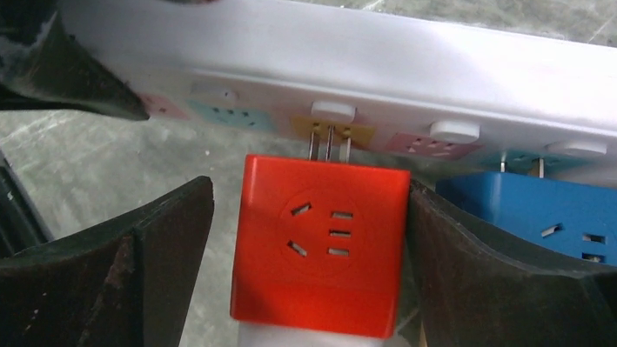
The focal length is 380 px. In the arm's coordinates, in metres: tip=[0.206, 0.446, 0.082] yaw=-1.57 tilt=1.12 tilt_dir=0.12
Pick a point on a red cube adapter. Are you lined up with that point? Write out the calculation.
Red cube adapter: at (324, 210)
Spot straight below the gripper: (304, 183)
Gap right in the image ≈ 0.011 m
Gap up in the image ≈ -0.011 m
Image right, in the arm's axes = (cos(yaw), sin(yaw)) = (cos(-1.57), sin(-1.57)) = (0.001, -1.000)
Image up, in the arm's axes = (-sin(yaw), cos(yaw)) = (1.000, 0.001)
Move = gap right × image right + gap up × image up = 0.011 × (0.001, -1.000) + (-0.011) × (1.000, 0.001) = (-0.011, -0.011) m
New position = tip + move = (0.206, 0.446) + (-0.011, -0.011) = (0.195, 0.435) m
Length of the move = √((-0.011)² + (-0.011)²) = 0.016 m
Lined up (within 0.02 m)? 0.016 < 0.02, so yes
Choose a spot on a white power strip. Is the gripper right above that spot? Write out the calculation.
White power strip: at (234, 62)
Spot straight below the gripper: (304, 183)
Gap right in the image ≈ -0.009 m
Gap up in the image ≈ 0.032 m
Image right, in the arm's axes = (cos(yaw), sin(yaw)) = (cos(-1.57), sin(-1.57)) = (0.001, -1.000)
Image up, in the arm's axes = (-sin(yaw), cos(yaw)) = (1.000, 0.001)
Move = gap right × image right + gap up × image up = -0.009 × (0.001, -1.000) + 0.032 × (1.000, 0.001) = (0.032, 0.009) m
New position = tip + move = (0.206, 0.446) + (0.032, 0.009) = (0.238, 0.455) m
Length of the move = √(0.032² + 0.009²) = 0.033 m
Lined up (within 0.02 m)? 0.033 ≥ 0.02, so no
